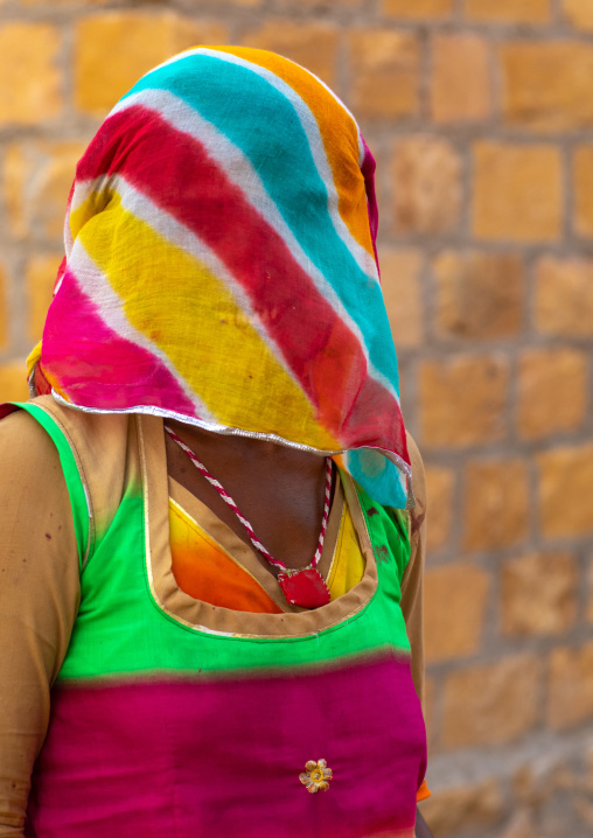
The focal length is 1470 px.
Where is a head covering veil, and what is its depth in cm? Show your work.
Position in the image: (232, 267)
Opposite edges: (155, 68), (379, 502)
Span in pixels = sqrt((379 - 155)^2 + (502 - 68)^2) = 488 px
Actual span: about 34.4 cm
Depth = focal length * actual span / span in pixels = 1470 * 34.4 / 488 = 103.6 cm
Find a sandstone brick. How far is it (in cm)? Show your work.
Position in the image: (128, 51)
Opposite edges: (75, 75), (221, 23)
Span in pixels = sqrt((221 - 75)^2 + (75 - 23)^2) = 155 px
Actual span: about 18.0 cm
Depth = focal length * actual span / span in pixels = 1470 * 18.0 / 155 = 170.7 cm
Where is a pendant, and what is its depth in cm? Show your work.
Position in the image: (305, 587)
Opposite edges: (278, 577), (329, 598)
Span in pixels = sqrt((329 - 278)^2 + (598 - 577)^2) = 55 px
Actual span: about 3.9 cm
Depth = focal length * actual span / span in pixels = 1470 * 3.9 / 55 = 104.2 cm
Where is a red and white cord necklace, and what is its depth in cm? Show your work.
Position in the image: (288, 577)
Opposite edges: (167, 425), (328, 600)
Span in pixels = sqrt((328 - 167)^2 + (600 - 425)^2) = 238 px
Actual span: about 16.7 cm
Depth = focal length * actual span / span in pixels = 1470 * 16.7 / 238 = 103.1 cm
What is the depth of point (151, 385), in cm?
99.7
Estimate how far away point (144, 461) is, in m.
1.006
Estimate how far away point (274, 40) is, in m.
1.779
